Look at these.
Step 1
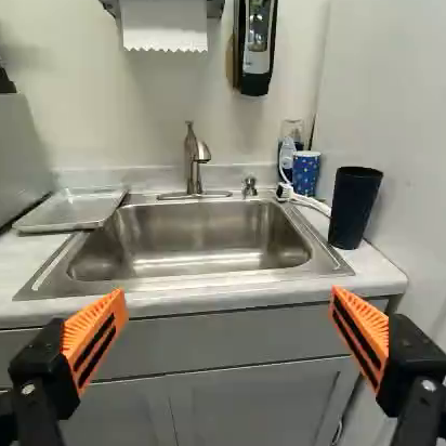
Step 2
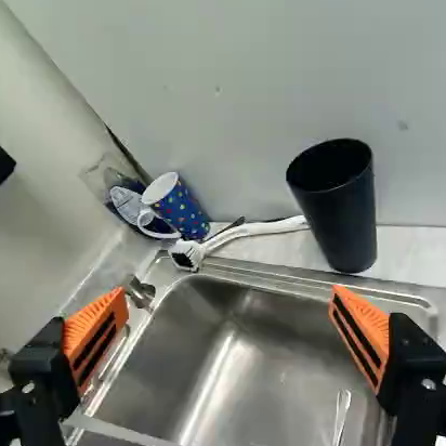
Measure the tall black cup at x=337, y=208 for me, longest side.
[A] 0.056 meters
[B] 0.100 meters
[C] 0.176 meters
[C] 0.176 meters
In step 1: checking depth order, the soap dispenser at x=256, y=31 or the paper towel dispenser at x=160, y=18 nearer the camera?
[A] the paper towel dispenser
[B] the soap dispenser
[A] the paper towel dispenser
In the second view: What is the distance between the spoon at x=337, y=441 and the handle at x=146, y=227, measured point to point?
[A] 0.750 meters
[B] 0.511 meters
[B] 0.511 meters
